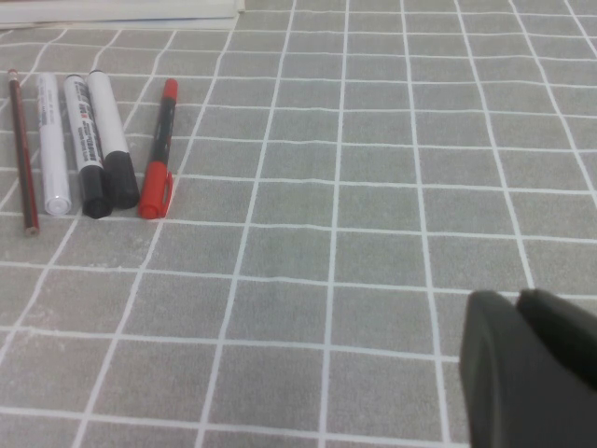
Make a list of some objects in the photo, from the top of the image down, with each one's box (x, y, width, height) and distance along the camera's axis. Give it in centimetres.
1. brown pencil: [8, 69, 31, 167]; 30.6 cm
2. whiteboard marker: [87, 70, 53, 139]; 33.0 cm
3. whiteboard marker: [37, 73, 35, 143]; 31.7 cm
4. whiteboard marker: [64, 75, 48, 143]; 31.2 cm
5. red and black pen: [139, 78, 39, 141]; 31.6 cm

